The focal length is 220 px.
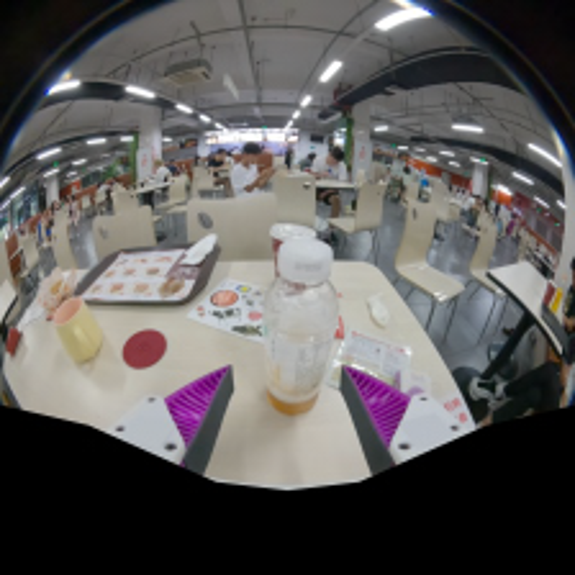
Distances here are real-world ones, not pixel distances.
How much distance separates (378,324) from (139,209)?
3.012ft

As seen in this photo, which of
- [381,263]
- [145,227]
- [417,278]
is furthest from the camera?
[381,263]

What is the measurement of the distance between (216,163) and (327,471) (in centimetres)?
501.5

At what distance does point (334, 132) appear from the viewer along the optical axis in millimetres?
6128

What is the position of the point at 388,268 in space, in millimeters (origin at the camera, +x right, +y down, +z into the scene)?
(1150, -211, 2372)

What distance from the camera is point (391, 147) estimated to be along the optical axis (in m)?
5.896

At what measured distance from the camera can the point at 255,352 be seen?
33.2 centimetres

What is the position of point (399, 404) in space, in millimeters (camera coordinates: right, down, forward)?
(57, 60, 93)

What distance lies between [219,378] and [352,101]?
23.626ft

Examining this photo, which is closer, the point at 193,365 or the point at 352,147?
the point at 193,365

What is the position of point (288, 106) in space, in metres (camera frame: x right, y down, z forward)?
(0.031, -5.888, 5.536)

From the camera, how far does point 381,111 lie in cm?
463.2

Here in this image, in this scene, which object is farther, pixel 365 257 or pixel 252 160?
pixel 365 257

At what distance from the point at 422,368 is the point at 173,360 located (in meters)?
0.396

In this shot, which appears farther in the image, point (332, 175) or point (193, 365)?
point (332, 175)

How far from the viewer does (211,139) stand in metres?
6.272

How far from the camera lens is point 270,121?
6257 millimetres

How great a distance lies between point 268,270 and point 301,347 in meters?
0.387

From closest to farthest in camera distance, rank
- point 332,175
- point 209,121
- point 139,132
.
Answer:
point 332,175
point 139,132
point 209,121

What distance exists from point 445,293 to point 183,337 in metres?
1.280

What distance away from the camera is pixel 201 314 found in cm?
40.1

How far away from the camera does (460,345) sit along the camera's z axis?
4.350ft

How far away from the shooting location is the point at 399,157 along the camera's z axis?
228.77 inches
